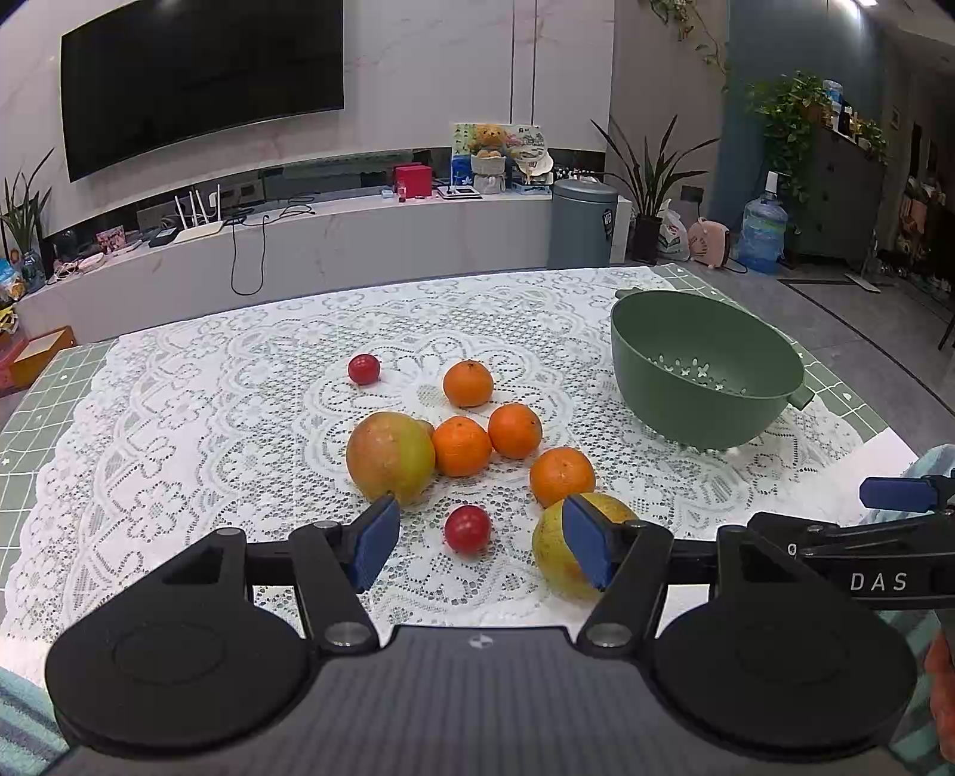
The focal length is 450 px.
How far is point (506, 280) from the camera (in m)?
0.66
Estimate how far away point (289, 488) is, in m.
0.33
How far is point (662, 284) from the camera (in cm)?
67.6
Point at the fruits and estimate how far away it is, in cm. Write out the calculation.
Location: (461, 446)
Opposite edges: (458, 416), (467, 476)
Size in pixels = √((467 − 458)² + (476 − 416)²) = 61 px
Physical size ≈ 4.6 cm
Depth = focal length × physical size ÷ size in pixels = 450 × 4.6 ÷ 61 = 33.9 cm
